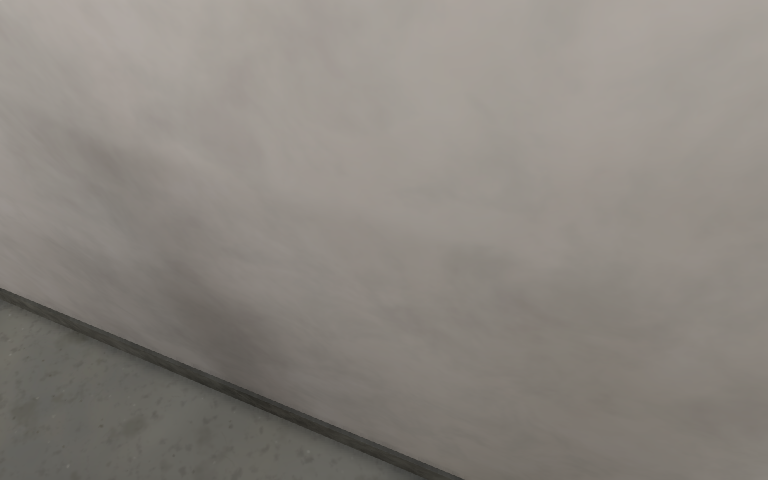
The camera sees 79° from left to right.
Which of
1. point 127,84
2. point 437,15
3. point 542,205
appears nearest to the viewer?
point 437,15

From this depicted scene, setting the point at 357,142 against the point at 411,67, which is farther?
the point at 357,142

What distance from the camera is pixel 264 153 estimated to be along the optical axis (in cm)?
57.9

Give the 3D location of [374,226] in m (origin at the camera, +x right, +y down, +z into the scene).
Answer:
(-0.012, -0.017, 0.601)

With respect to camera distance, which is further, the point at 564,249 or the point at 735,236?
the point at 564,249

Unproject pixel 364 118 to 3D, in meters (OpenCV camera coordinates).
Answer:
(-0.020, -0.124, 0.479)

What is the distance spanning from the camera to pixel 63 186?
868 millimetres

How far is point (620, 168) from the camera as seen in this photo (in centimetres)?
41.0

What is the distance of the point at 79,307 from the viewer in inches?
57.39

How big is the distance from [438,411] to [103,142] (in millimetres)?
777

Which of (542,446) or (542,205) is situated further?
(542,446)

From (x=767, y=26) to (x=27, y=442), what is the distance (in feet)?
6.206

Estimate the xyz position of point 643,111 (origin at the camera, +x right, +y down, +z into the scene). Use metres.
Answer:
(0.203, -0.101, 0.367)

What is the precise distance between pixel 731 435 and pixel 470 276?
1.388 feet

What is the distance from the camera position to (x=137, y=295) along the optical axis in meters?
1.160

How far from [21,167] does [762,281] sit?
1.137 m

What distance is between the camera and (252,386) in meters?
1.360

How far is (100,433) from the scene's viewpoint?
1432 millimetres

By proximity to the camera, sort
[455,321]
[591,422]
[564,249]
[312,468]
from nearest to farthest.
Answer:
[564,249] → [455,321] → [591,422] → [312,468]

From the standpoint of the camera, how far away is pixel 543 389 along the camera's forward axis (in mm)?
738

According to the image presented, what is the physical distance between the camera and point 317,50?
1.446 feet

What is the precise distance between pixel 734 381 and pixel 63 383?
5.892 ft

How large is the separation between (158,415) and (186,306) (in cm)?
60.1
